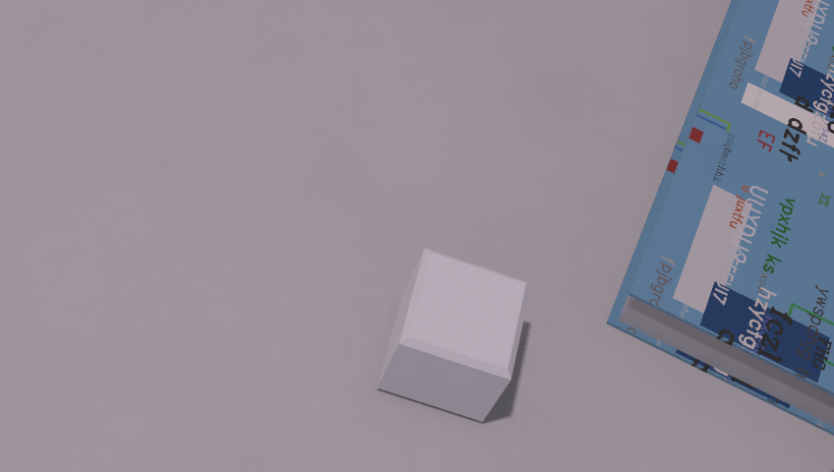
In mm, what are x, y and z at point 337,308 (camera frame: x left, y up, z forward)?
(16, -15, 290)

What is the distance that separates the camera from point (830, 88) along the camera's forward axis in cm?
33.6

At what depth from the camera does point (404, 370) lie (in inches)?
10.74

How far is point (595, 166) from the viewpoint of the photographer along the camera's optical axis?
325 mm

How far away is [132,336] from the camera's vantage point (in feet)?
0.905

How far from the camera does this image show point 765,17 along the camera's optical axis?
0.343 metres

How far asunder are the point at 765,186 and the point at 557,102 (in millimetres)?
52

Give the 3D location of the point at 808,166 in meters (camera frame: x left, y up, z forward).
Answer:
(-0.089, 0.016, 0.321)

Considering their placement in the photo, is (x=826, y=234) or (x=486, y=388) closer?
(x=486, y=388)

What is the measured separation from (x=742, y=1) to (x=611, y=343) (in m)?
0.098

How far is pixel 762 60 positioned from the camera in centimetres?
33.5

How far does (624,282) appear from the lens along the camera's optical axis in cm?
30.9

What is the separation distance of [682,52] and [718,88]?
0.025 m

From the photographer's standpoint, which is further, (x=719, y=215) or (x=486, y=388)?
(x=719, y=215)

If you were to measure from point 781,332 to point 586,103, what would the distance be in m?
0.073

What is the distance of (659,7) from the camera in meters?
0.356

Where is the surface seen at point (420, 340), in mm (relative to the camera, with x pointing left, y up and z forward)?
(-1, -20, 265)

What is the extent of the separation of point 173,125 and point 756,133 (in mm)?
131

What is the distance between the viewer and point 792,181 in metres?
0.318
